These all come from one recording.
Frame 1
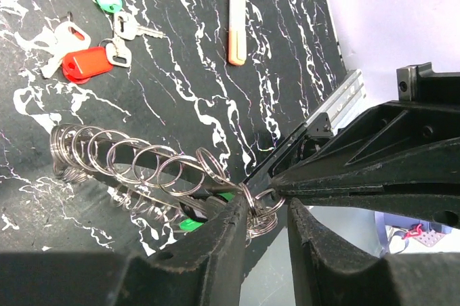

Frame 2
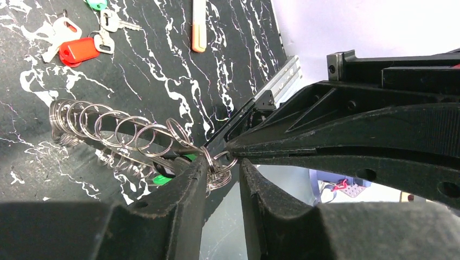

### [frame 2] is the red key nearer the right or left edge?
left

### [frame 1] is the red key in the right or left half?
left

